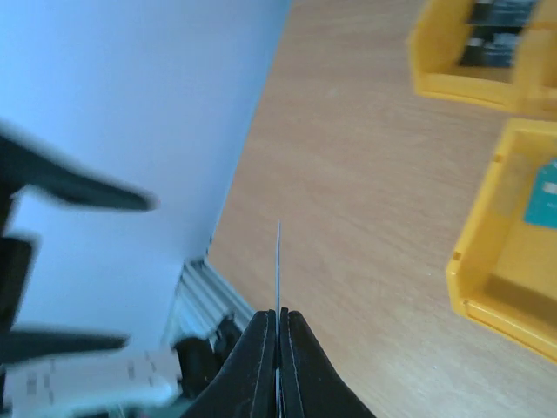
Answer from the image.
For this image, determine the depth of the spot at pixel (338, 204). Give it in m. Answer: 0.501
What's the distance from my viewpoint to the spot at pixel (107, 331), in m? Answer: 0.755
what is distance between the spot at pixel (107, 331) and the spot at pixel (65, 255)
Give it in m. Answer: 0.209
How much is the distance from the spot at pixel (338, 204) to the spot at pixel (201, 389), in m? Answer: 0.323
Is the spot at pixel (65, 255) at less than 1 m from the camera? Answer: Yes
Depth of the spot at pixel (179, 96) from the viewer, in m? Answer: 0.684
